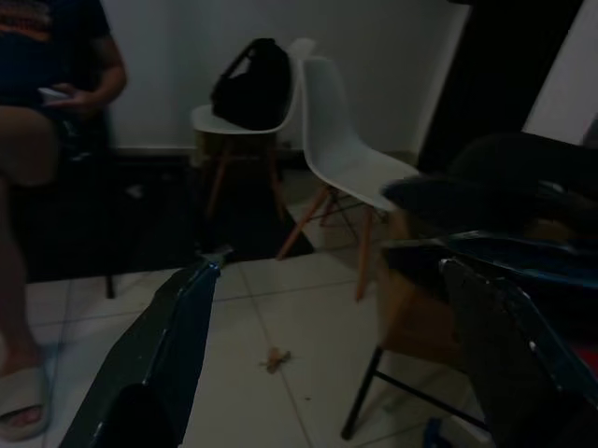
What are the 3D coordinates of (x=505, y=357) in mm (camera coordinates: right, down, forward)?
(42, 27, 78)

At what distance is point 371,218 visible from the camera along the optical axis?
4.119 ft

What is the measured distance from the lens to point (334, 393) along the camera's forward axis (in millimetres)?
990

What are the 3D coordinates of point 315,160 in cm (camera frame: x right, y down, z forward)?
(4.2, -20.3, 123.7)

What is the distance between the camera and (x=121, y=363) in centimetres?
6.9

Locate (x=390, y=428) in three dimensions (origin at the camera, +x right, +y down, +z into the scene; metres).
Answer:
(0.214, 0.503, 0.928)

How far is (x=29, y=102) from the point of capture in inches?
35.71

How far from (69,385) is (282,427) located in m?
0.504

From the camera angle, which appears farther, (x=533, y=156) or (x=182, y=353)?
(x=533, y=156)

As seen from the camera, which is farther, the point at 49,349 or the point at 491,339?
the point at 49,349

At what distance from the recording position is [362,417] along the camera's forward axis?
3.081 ft

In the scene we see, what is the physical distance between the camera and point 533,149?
0.862 meters

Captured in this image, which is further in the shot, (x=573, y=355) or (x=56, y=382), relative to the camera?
(x=56, y=382)

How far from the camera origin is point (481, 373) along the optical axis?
85mm

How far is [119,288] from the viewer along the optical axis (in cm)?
116.1

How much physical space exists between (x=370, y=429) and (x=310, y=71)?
3.466ft

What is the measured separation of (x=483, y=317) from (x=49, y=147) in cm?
102.1

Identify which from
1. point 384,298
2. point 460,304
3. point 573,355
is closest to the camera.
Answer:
point 573,355

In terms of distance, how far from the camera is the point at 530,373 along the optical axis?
71 millimetres

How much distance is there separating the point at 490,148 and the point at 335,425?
2.449 feet

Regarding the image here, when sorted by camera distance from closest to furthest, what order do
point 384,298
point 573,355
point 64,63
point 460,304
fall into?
point 573,355 → point 460,304 → point 384,298 → point 64,63

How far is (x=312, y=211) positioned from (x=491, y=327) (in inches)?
50.08
